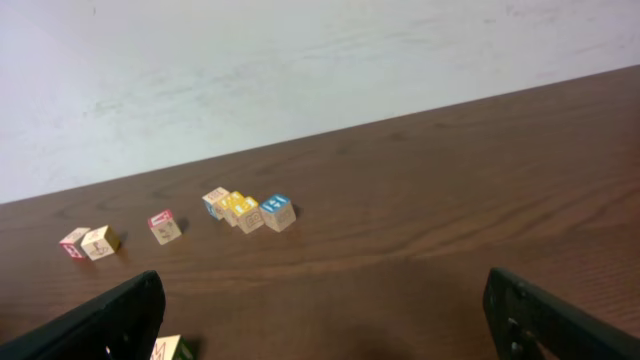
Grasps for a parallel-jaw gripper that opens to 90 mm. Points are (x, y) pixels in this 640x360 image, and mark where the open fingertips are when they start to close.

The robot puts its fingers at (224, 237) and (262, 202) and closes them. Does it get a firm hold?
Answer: Yes

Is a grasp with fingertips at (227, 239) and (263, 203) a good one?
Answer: Yes

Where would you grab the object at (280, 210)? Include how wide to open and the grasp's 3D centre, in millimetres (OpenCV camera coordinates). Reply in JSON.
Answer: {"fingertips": [[223, 239], [261, 199]], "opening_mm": 80, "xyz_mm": [-95, 51, 421]}

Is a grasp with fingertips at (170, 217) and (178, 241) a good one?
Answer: Yes

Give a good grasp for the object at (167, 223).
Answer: [[149, 241], [186, 222]]

